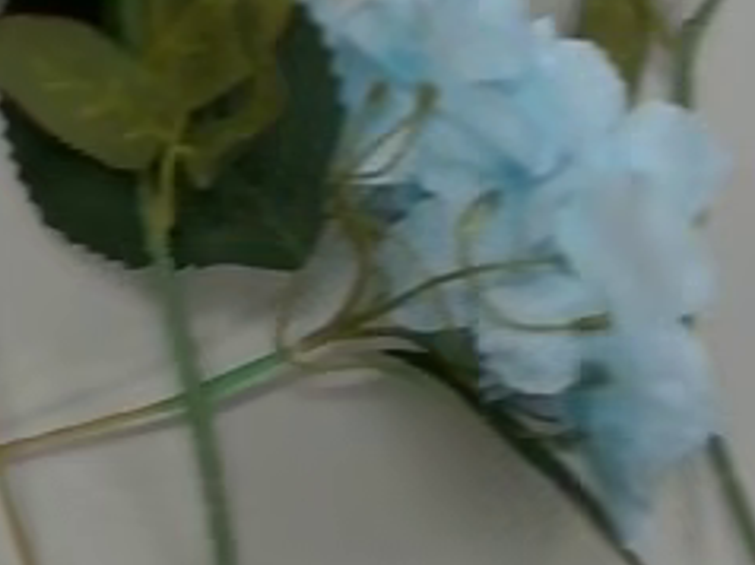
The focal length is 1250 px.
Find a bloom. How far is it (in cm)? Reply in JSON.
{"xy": [496, 179], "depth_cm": 31.7}
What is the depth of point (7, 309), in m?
0.333
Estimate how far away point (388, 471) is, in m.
0.363
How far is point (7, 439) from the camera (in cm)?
33.2
